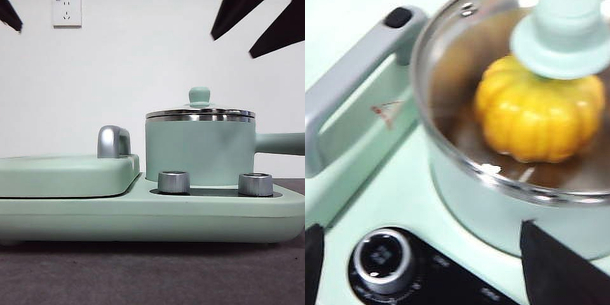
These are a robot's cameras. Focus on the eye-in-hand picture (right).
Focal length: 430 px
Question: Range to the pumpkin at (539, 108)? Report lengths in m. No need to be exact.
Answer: Roughly 0.27 m

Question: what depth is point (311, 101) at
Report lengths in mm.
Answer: Roughly 253 mm

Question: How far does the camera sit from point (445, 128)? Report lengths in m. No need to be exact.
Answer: Roughly 0.27 m

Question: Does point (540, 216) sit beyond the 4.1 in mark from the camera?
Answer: Yes

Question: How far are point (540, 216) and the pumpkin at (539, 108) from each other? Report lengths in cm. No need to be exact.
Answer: Roughly 8 cm

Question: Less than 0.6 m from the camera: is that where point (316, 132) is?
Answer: Yes

